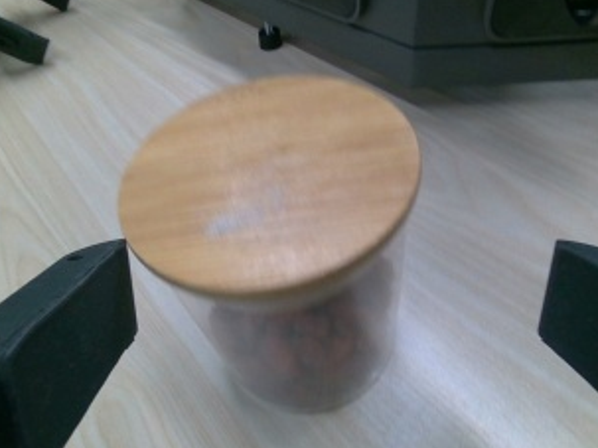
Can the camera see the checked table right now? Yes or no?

No

